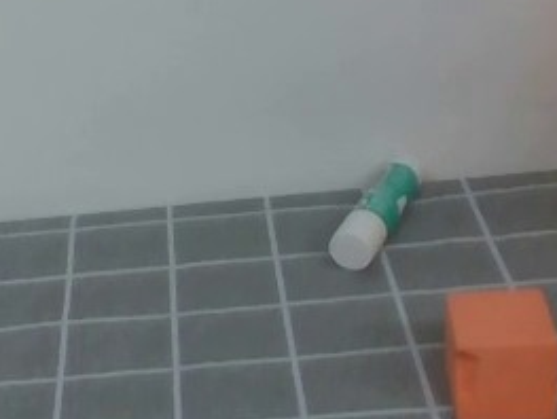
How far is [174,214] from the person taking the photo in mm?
654

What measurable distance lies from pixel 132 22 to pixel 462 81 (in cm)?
16.5

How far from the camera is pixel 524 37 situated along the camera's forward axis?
635 mm

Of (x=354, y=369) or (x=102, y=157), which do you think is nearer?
(x=354, y=369)

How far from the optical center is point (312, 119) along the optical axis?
0.647 metres

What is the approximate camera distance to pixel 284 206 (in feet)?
2.150

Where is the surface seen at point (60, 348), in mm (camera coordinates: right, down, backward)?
(-96, 62, -558)

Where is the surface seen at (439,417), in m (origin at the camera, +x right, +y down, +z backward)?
(0.061, 0.080, -0.505)

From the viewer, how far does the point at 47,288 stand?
1.975ft

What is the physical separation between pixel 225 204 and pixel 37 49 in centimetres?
12.6

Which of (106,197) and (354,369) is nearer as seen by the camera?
(354,369)

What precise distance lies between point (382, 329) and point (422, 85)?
144 millimetres

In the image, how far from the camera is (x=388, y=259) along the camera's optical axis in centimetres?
60.6

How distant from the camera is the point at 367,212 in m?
0.606

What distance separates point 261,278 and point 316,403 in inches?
3.77

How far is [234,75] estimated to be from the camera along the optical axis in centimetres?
63.2

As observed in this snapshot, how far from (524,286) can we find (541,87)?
11.8cm

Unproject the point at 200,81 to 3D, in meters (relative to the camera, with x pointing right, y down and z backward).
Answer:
(-0.038, -0.064, -0.631)

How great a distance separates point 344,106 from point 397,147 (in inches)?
1.41

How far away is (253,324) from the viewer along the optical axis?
566 millimetres
